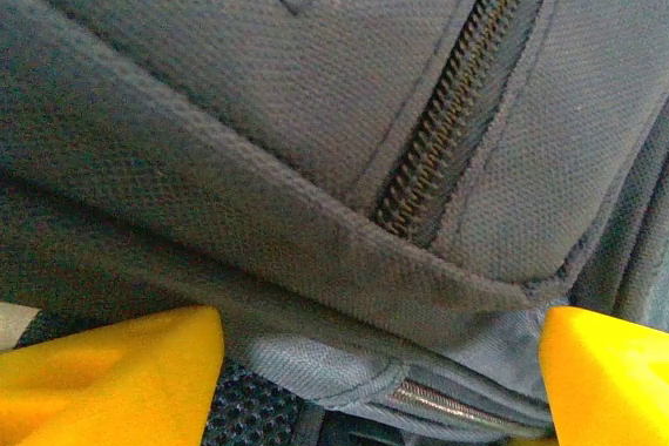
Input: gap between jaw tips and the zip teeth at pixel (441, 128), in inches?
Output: About 1.8 in
